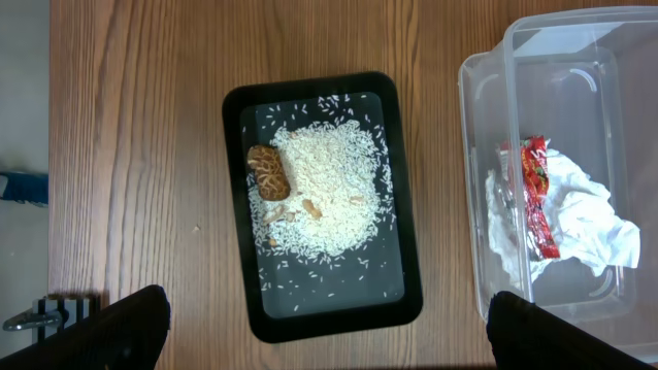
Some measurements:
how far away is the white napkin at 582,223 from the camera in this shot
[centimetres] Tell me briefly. Maybe 38.0 centimetres.
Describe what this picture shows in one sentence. A black tray holding a pile of white rice-like grains and a few brown pieces sits on a wooden surface next to a clear plastic container.
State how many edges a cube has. A cube has twelve edges.
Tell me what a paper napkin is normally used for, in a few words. Wiping hands and mouths
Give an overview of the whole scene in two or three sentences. The camera looks down on a brown wood-grain surface, with dark gripper fingers showing at the bottom corners. A dark tray near the middle contains scattered white grains and a patterned brown piece. To the right, a clear plastic container holds crumpled white material and a red wrapper.
